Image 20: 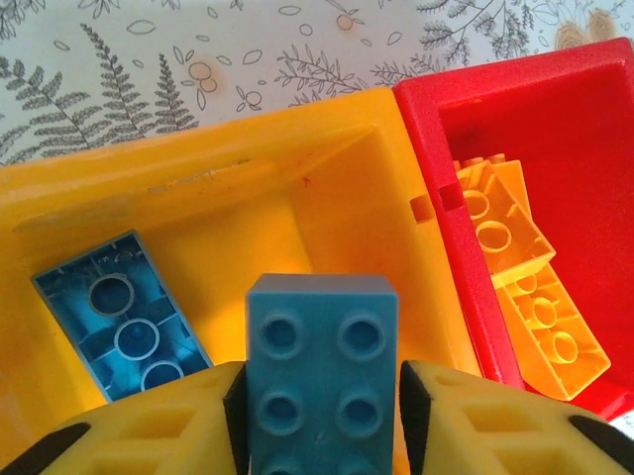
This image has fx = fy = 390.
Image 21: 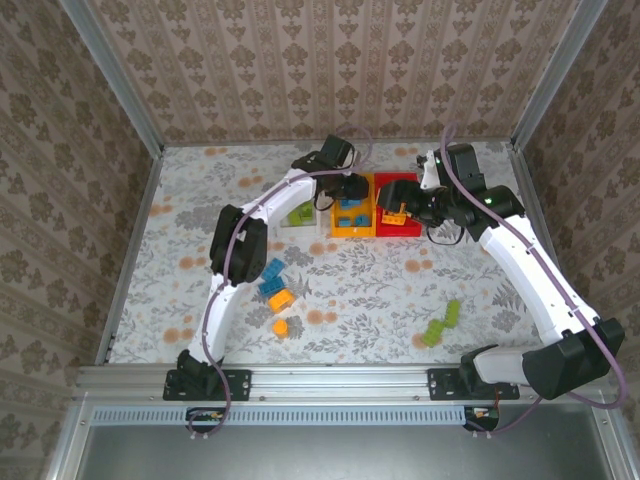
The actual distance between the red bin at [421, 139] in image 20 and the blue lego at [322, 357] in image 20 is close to 6.3 cm.
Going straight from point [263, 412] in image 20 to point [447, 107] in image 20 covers 9.3 cm.
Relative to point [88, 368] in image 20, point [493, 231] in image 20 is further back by 3.4 cm.
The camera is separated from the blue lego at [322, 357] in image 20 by 7.8 cm.
